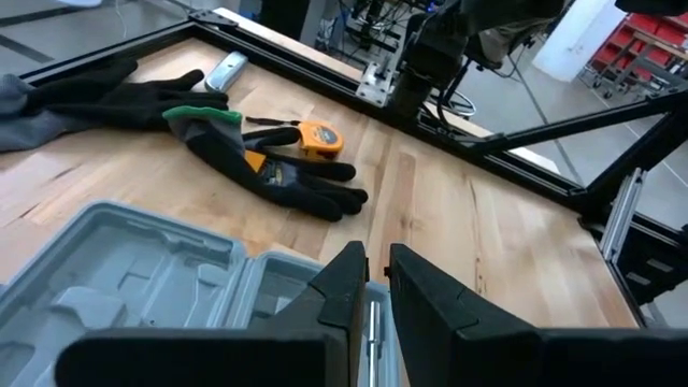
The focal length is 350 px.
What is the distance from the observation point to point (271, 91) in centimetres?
52.4

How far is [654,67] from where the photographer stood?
345.6 cm

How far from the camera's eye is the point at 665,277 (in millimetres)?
602

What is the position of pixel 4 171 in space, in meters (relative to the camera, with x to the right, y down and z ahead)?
(-0.272, -0.020, 0.275)

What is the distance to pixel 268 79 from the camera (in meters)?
0.549

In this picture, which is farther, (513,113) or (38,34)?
(513,113)

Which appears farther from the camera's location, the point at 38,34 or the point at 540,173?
the point at 38,34

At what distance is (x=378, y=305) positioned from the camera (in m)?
0.289

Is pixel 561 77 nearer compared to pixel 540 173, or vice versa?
pixel 540 173

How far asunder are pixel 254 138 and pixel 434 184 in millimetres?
256

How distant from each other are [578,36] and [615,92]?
30.66 inches

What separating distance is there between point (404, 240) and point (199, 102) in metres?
0.286

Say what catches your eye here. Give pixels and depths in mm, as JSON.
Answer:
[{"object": "yellow tape measure", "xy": [318, 137], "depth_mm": 447}]

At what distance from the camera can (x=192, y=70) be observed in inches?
18.39

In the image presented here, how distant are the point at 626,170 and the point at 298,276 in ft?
1.850

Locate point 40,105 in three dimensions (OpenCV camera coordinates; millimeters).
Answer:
(-280, -83, 315)

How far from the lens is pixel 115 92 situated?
1.216ft

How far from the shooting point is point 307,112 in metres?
0.519
